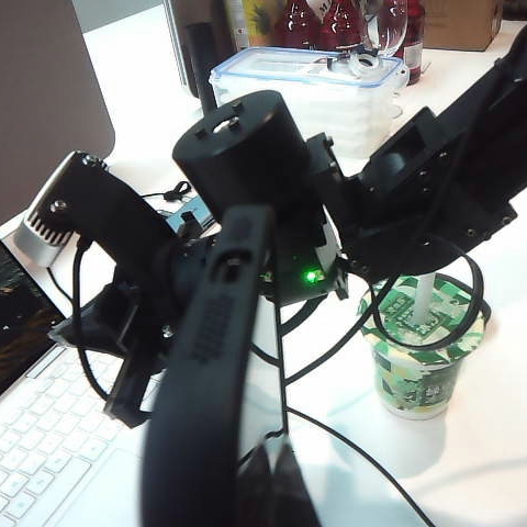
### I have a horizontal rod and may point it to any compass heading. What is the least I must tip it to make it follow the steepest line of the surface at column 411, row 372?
78°

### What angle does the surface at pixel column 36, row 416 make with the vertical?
90°

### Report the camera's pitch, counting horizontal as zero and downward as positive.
38°

